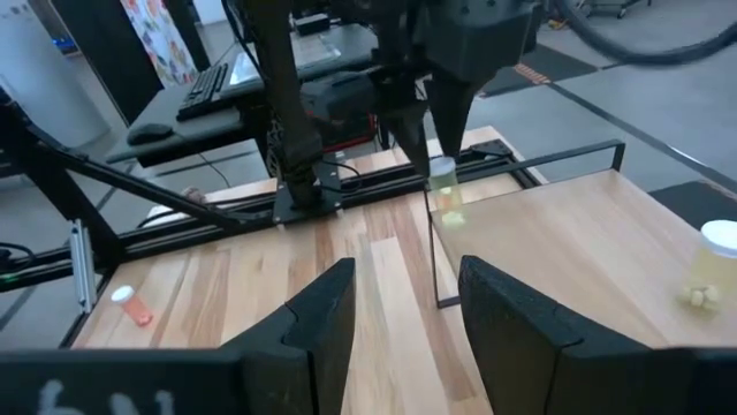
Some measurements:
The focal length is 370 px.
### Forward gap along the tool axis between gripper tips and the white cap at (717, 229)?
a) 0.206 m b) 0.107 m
b)

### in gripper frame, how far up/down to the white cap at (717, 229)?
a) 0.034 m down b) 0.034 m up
a)

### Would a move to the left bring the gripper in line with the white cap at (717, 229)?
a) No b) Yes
a)

